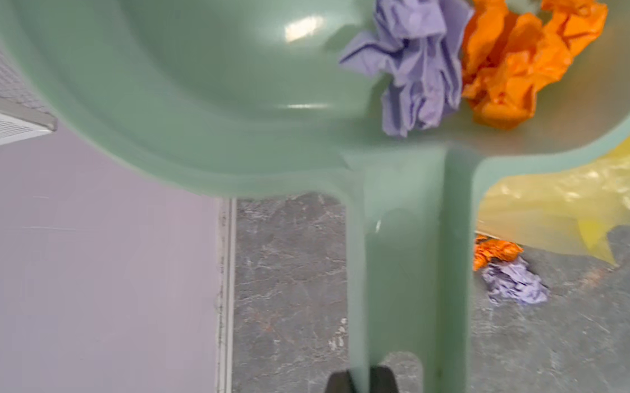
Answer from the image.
- nearer the camera, the spot at pixel (x=339, y=312) or the green dustpan at pixel (x=186, y=23): green dustpan at pixel (x=186, y=23)
- the spot at pixel (x=49, y=181) or the spot at pixel (x=380, y=384) in front: spot at pixel (x=380, y=384)
- range to the spot at pixel (x=573, y=15) (inches): 3.9
- the spot at pixel (x=127, y=265) z distance from camera (inches): 19.2
- the spot at pixel (x=210, y=227) depth from viewpoint (inches): 22.7
- depth at the spot at pixel (x=269, y=240) (inches): 20.1
